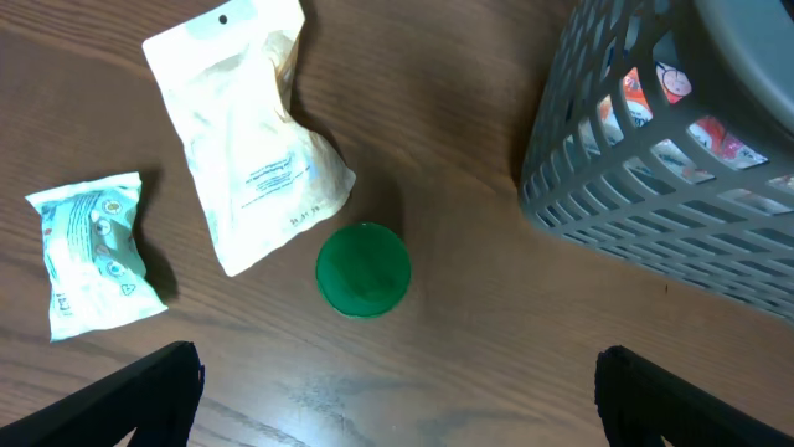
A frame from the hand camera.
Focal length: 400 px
(1) To open up the sideways distance to the white pouch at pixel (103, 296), should the arm shift right or left as seen by the wrist camera?
Solution: Right.
(2) Interpolating halfway from the green plastic lid toward the white pouch, is the new point to the right or left of where you started?
Solution: Left.
